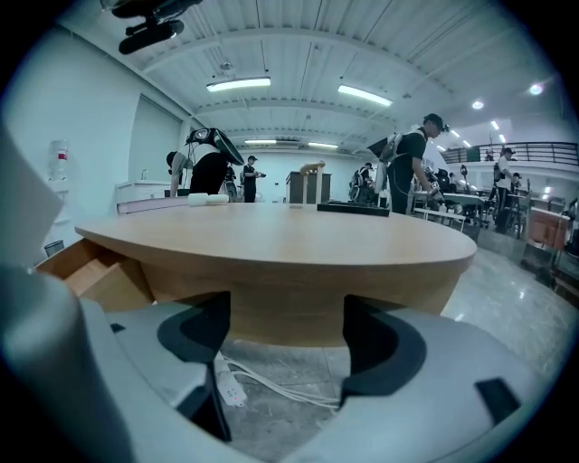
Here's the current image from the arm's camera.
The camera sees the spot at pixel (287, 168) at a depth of 527.6cm.
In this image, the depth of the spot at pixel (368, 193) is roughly 385.8cm.
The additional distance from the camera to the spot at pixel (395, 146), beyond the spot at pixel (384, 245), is 107.8cm.
